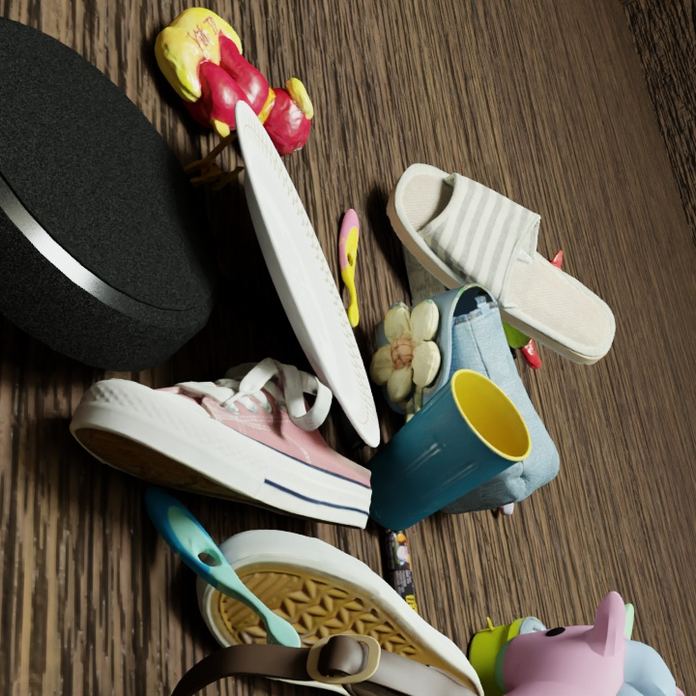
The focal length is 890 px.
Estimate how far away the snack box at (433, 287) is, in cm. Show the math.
Edges: (403, 256), (525, 345)
True size across the view: about 15.7 cm
Apparent size = sqrt((525 - 403)^2 + (345 - 256)^2) = 151 px
Distance from the camera = focal length * true size / apparent size = 890 * 15.7 / 151 = 92.5 cm
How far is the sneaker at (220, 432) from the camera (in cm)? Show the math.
Edges: (75, 408), (370, 474)
True size across the view: about 17.7 cm
Apparent size = sqrt((370 - 75)^2 + (474 - 408)^2) = 302 px
Distance from the camera = focal length * true size / apparent size = 890 * 17.7 / 302 = 52.2 cm
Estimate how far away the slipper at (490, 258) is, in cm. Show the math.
Edges: (392, 193), (615, 328)
True size across the view: about 25.4 cm
Apparent size = sqrt((615 - 392)^2 + (328 - 193)^2) = 261 px
Distance from the camera = focal length * true size / apparent size = 890 * 25.4 / 261 = 86.6 cm
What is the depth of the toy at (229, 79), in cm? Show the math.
Edges: (161, 29), (304, 145)
True size across the view: about 13.8 cm
Apparent size = sqrt((304 - 161)^2 + (145 - 29)^2) = 184 px
Distance from the camera = focal length * true size / apparent size = 890 * 13.8 / 184 = 66.8 cm
